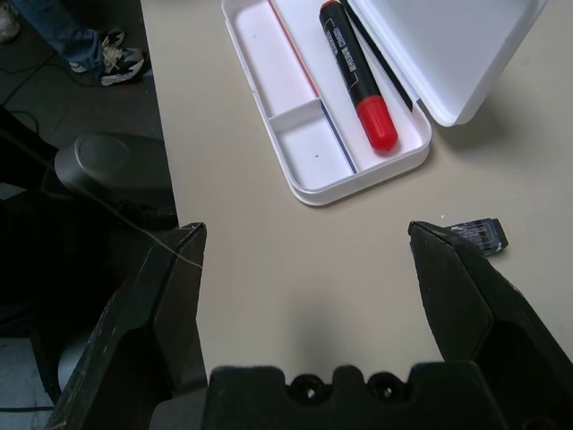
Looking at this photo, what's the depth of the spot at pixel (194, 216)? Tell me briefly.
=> Somewhere near 0.221 m.
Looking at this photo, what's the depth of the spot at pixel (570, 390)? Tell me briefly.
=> Somewhere near 0.062 m.
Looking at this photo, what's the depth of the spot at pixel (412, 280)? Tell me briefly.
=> Somewhere near 0.182 m.
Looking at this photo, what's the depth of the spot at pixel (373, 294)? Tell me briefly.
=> Somewhere near 0.183 m.
